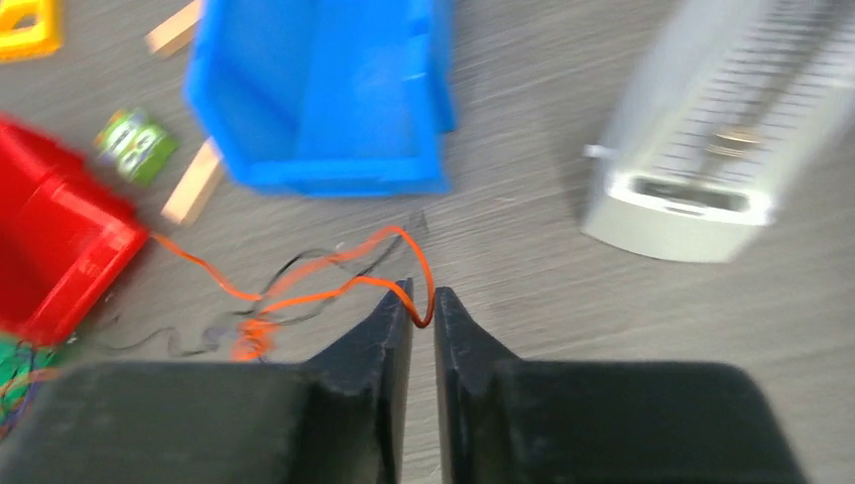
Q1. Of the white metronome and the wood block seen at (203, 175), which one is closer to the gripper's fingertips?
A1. the white metronome

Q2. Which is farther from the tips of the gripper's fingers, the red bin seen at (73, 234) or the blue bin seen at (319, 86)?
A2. the red bin

